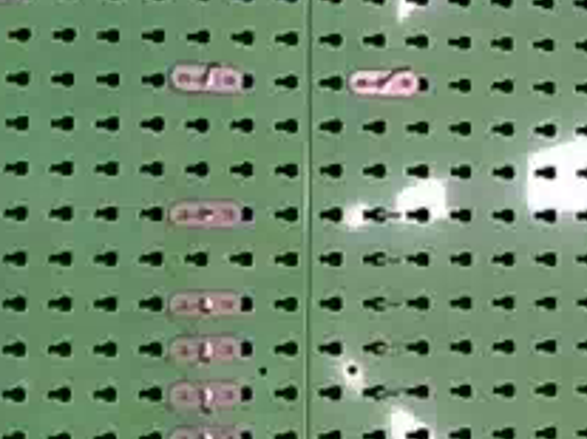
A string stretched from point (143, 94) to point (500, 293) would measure 464 mm.
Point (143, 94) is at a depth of 680 mm.
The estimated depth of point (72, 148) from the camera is 671 mm.
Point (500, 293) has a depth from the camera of 710 mm.
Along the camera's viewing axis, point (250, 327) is 683 mm out.
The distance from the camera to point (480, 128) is 715 mm.
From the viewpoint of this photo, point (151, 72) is 681 mm away.
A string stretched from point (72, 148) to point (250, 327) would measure 282 mm.
